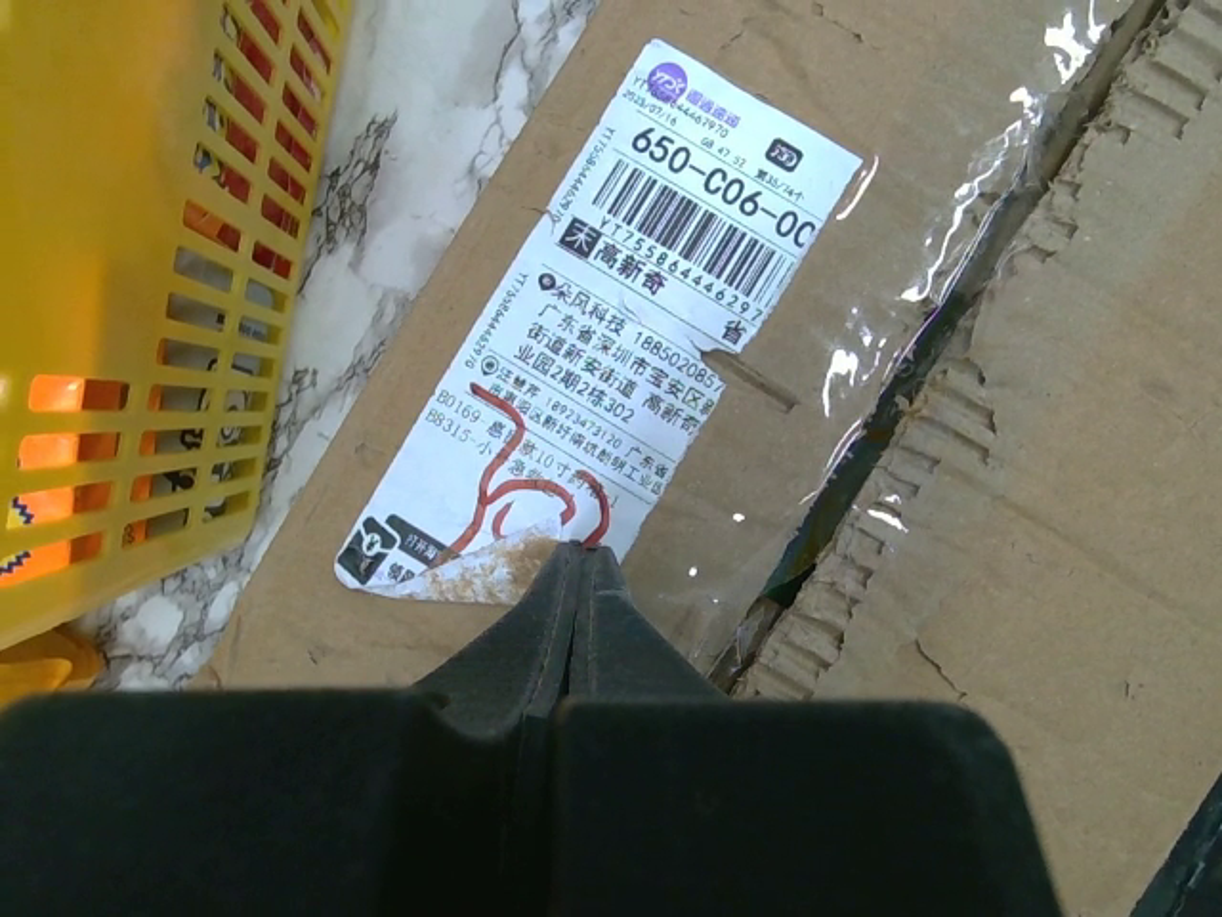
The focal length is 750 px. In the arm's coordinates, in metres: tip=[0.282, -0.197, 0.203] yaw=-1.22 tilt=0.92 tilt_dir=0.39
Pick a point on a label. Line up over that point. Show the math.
Label: at (566, 411)
Where the gripper would land: (584, 561)
Offset right in the picture ≈ -0.003 m
Offset up in the picture ≈ 0.030 m
Picture right, in the arm's axes = (cos(yaw), sin(yaw)) = (cos(-1.22), sin(-1.22)) = (0.344, -0.939)
Picture up, in the arm's axes = (-sin(yaw), cos(yaw)) = (0.939, 0.344)
Move = offset right × picture right + offset up × picture up = -0.003 × (0.344, -0.939) + 0.030 × (0.939, 0.344) = (0.027, 0.013) m
Goal = tip + move = (0.282, -0.197) + (0.027, 0.013) = (0.309, -0.184) m
Length of the move = √(0.027² + 0.013²) = 0.030 m
Lined up already (within 0.02 m)? 0.030 ≥ 0.02, so no
